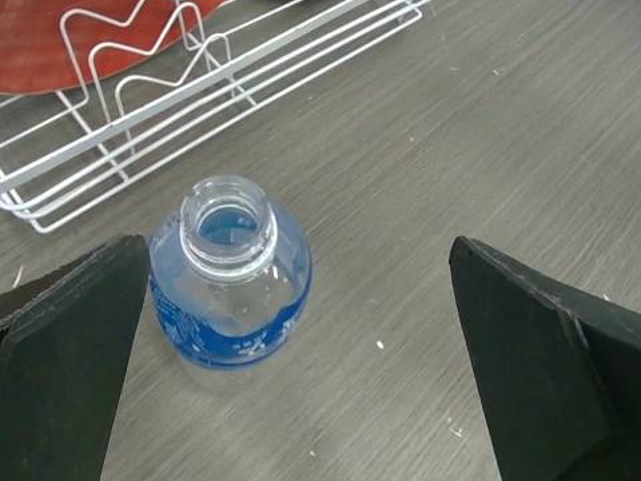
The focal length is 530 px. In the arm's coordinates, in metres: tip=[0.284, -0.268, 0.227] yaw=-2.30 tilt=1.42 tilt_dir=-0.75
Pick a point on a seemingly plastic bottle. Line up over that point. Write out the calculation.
Seemingly plastic bottle: at (231, 269)
Spot straight below the gripper: (275, 318)
Offset right in the picture ≈ -0.019 m
Offset up in the picture ≈ 0.009 m
Picture right, in the arm's axes = (cos(yaw), sin(yaw)) = (cos(-2.30), sin(-2.30)) = (-0.666, -0.746)
Picture up, in the arm's axes = (-sin(yaw), cos(yaw)) = (0.746, -0.666)
Move = offset right × picture right + offset up × picture up = -0.019 × (-0.666, -0.746) + 0.009 × (0.746, -0.666) = (0.019, 0.008) m
New position = tip + move = (0.284, -0.268) + (0.019, 0.008) = (0.303, -0.260) m
Distance to move = √(0.019² + 0.008²) = 0.021 m
Lined up before moving (within 0.02 m)? 0.021 ≥ 0.02, so no
